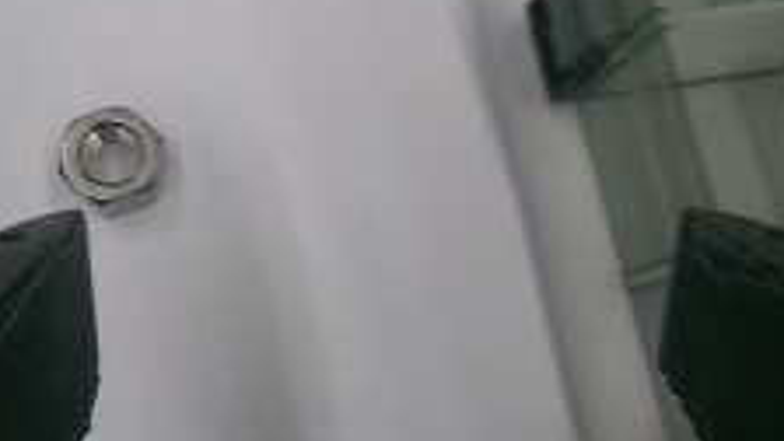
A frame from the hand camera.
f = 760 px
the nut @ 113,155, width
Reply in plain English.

The width across the nut @ 113,155 works out to 2.4 cm.

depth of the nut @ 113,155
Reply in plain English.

From the lens, the nut @ 113,155 is about 17.5 cm away.

